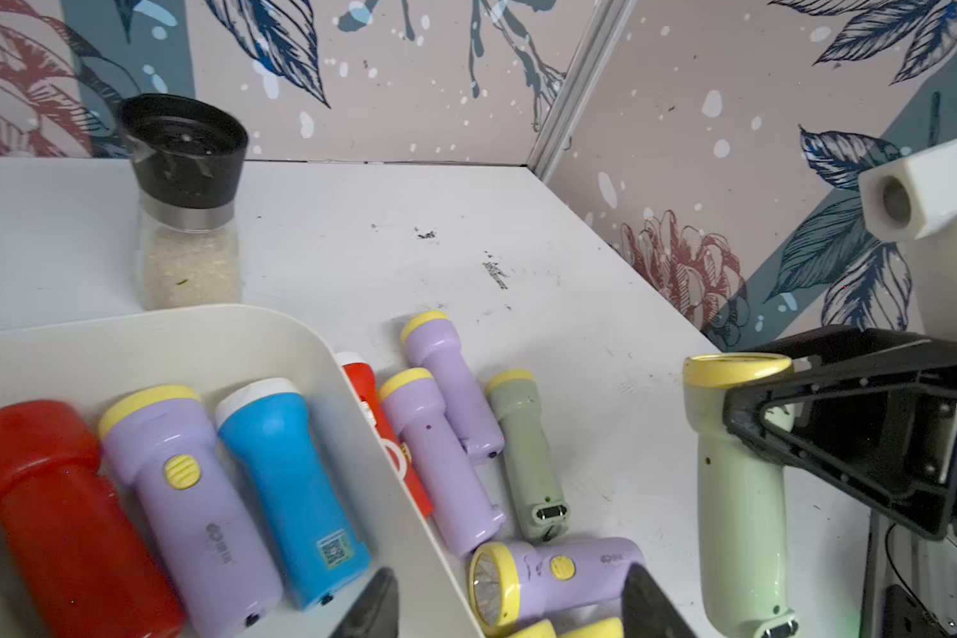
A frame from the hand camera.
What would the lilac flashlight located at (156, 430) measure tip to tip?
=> I'd put the lilac flashlight located at (156, 430) at 0.121 metres.
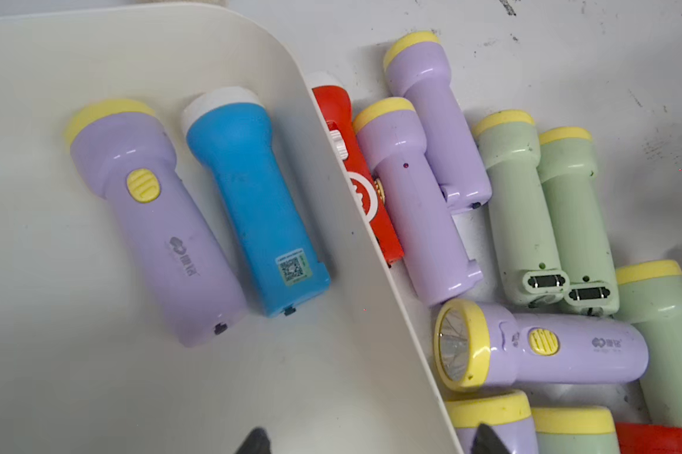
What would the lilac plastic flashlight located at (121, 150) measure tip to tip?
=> I'd put the lilac plastic flashlight located at (121, 150) at 0.123 metres.
